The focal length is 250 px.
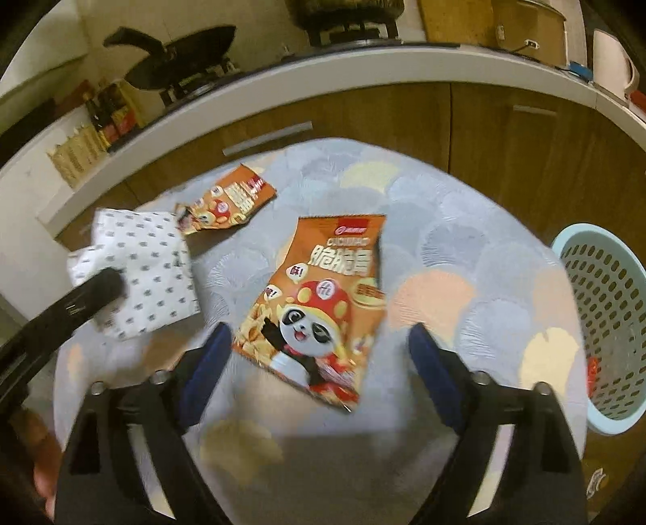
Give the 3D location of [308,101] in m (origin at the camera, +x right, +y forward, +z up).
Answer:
(-0.019, 0.297, 0.228)

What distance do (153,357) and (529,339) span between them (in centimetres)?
27.0

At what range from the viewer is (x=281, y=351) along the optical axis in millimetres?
132

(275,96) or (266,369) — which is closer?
(266,369)

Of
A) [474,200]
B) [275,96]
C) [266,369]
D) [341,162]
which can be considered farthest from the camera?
[275,96]

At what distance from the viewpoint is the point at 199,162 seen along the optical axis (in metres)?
0.35

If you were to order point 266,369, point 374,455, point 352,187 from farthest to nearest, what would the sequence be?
point 352,187 > point 266,369 > point 374,455

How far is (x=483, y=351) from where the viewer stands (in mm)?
112

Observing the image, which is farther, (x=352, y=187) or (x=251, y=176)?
(x=251, y=176)

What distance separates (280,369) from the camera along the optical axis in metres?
0.13

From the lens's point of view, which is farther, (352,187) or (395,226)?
(352,187)

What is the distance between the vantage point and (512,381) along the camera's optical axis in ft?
0.32

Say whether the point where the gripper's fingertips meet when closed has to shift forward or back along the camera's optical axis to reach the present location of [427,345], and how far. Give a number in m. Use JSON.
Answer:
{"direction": "back", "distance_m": 0.037}

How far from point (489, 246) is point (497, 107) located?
0.34 m

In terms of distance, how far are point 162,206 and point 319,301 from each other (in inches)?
11.30

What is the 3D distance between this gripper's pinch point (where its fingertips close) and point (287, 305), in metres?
0.03

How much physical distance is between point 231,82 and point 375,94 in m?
0.23

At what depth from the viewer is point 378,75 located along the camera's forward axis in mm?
263

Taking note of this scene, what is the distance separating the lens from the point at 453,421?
0.200 ft

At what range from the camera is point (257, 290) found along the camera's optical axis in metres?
0.17

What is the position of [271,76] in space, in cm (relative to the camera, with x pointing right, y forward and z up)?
(-6.7, 25.7, 24.8)

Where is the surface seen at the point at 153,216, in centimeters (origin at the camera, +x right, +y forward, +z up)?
(-11.9, 14.4, 3.3)

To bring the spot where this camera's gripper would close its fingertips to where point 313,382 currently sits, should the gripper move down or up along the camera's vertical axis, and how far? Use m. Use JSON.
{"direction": "down", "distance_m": 0.026}

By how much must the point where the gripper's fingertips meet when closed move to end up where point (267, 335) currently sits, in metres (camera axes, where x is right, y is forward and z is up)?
(-0.033, 0.010, -0.006)

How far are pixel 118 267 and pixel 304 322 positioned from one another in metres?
0.12

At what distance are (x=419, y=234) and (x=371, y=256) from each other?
59 millimetres

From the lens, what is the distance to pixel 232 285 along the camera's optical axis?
0.600 ft
